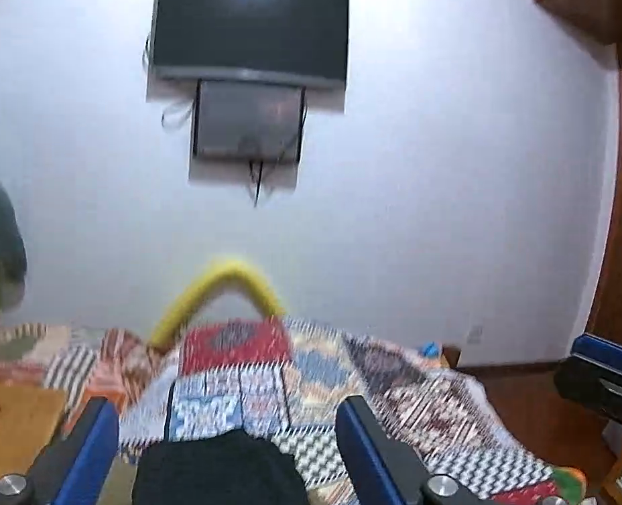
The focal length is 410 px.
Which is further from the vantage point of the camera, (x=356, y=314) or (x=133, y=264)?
(x=356, y=314)

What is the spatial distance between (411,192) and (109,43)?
1348 millimetres

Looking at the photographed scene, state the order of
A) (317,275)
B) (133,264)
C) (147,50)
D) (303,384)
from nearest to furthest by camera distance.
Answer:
(303,384)
(147,50)
(133,264)
(317,275)

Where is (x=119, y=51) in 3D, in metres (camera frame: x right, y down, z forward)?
(-0.679, -0.793, 1.316)

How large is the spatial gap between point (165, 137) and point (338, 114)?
67.3 centimetres

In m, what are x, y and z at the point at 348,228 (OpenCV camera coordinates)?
(0.156, -0.101, 1.684)

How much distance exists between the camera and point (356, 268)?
1.734 m

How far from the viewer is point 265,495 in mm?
444

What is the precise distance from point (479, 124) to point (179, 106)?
129.1 cm

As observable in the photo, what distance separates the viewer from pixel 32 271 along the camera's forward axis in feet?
4.608

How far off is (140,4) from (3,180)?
0.894 meters

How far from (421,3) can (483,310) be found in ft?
4.812

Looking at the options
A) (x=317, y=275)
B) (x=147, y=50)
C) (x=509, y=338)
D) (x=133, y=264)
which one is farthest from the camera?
(x=509, y=338)

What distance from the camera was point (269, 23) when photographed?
1.369 metres

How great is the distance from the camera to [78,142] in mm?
1354

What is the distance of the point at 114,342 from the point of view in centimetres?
96.3

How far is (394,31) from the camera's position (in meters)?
1.539

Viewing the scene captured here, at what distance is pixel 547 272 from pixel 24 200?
2.549 m

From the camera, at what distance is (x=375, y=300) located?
70.57 inches

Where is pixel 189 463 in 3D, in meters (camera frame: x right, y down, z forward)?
(-0.153, 0.278, 0.475)

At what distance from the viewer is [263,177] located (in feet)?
5.116

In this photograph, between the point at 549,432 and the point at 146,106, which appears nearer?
the point at 146,106

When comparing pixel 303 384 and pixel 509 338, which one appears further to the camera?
pixel 509 338
